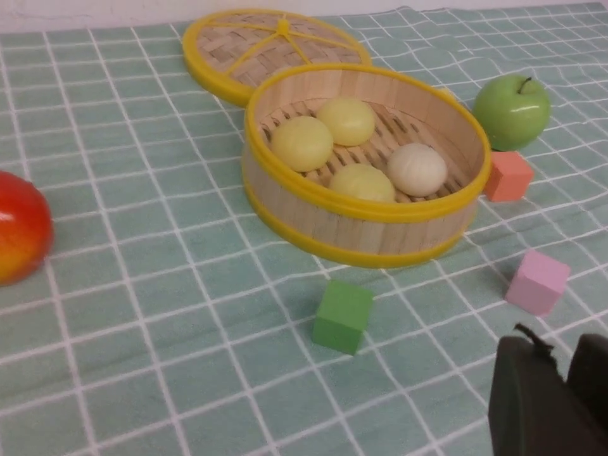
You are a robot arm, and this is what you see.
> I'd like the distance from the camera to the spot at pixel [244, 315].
roughly 42.2 centimetres
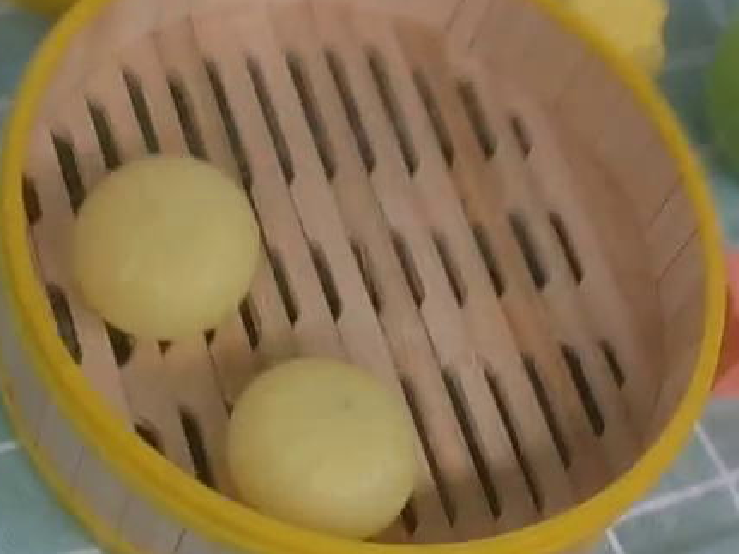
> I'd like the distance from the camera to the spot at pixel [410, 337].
roughly 48.0 centimetres
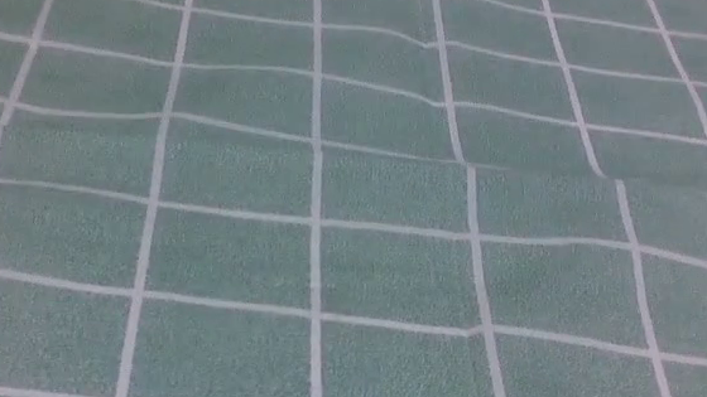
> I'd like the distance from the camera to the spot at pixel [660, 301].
roughly 34.0 centimetres
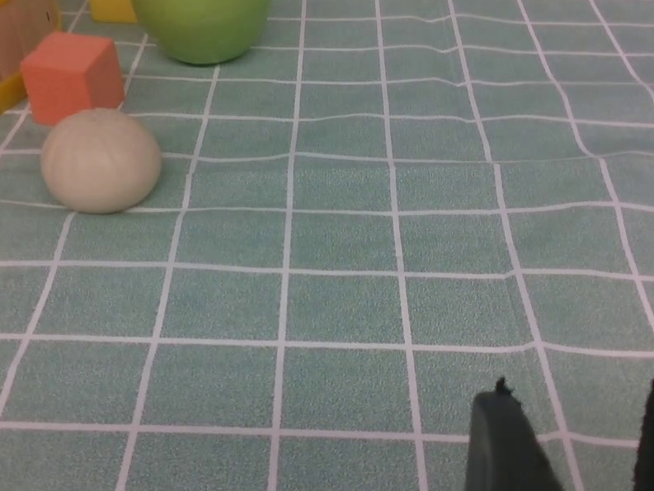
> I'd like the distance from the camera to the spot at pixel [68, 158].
roughly 31.7 centimetres
